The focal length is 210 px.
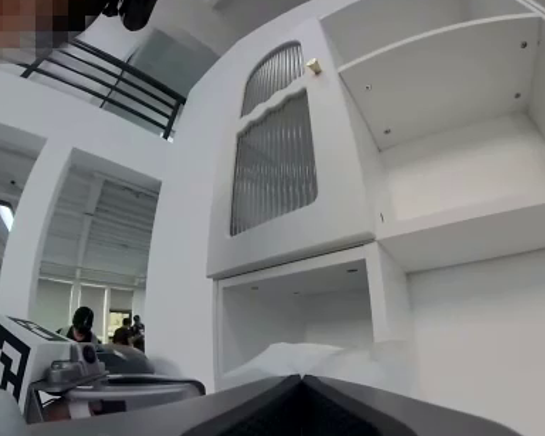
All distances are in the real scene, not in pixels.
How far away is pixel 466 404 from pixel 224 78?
7.218ft

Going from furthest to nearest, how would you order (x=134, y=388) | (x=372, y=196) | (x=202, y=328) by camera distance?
(x=202, y=328) → (x=372, y=196) → (x=134, y=388)

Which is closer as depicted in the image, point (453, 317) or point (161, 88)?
point (453, 317)

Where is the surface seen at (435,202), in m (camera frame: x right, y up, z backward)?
(0.337, 0.047, -0.381)

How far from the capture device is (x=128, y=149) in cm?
169.6

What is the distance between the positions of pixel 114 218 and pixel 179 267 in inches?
82.60

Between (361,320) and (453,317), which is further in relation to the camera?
(361,320)

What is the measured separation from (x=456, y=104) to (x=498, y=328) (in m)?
0.463

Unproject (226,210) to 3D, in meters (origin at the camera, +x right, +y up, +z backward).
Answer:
(-0.085, 0.014, -0.402)

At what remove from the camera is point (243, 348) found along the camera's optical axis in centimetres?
34.4

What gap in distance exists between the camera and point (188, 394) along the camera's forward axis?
13.2 centimetres

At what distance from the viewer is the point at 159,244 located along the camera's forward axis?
4.767 ft

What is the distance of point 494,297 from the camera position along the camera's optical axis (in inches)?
9.66

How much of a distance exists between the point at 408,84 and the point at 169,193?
160.9cm

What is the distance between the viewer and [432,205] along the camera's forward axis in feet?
1.257

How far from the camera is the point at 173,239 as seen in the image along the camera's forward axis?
1275 mm

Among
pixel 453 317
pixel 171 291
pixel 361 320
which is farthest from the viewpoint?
pixel 171 291

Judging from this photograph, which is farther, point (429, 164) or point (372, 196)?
point (429, 164)

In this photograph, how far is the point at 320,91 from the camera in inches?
13.43

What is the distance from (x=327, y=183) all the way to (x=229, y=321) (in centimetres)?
27.9

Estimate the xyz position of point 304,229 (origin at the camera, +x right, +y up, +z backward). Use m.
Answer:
(0.039, -0.013, -0.262)

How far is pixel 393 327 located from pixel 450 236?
124mm

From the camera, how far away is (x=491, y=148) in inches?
12.91
